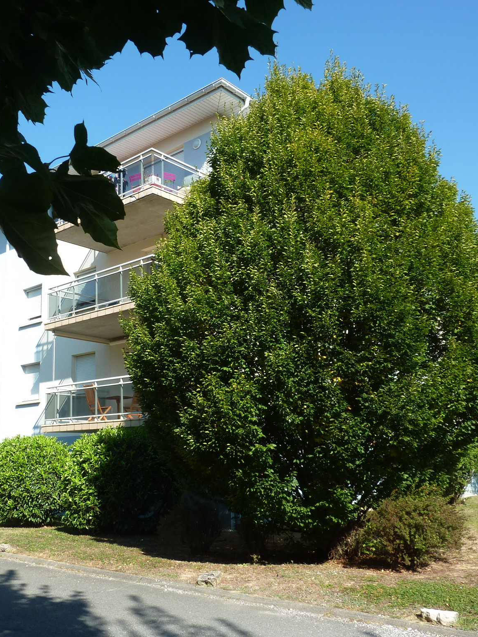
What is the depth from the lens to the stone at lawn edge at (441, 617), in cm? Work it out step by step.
Edges: (420, 614), (458, 618)
Actual size across the line of sight ≈ 37.7 cm
Apparent size = sqrt((458 - 420)^2 + (618 - 614)^2) = 38 px
Focal length ≈ 620 px
Depth = focal length * actual size / apparent size = 620 * 37.7 / 38 = 615.1 cm
